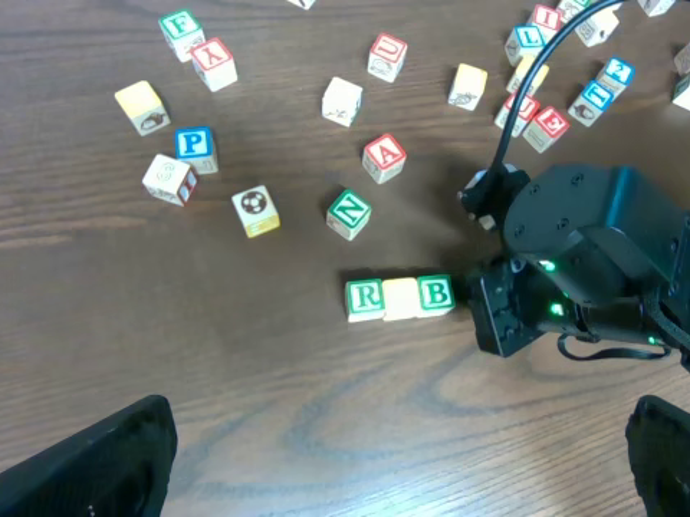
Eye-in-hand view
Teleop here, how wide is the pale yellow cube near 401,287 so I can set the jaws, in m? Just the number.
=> 0.031
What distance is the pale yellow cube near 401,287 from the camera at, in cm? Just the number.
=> 39.7
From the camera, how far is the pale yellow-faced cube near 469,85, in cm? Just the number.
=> 47.3
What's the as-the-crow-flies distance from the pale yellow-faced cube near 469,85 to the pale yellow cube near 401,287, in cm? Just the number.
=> 22.5
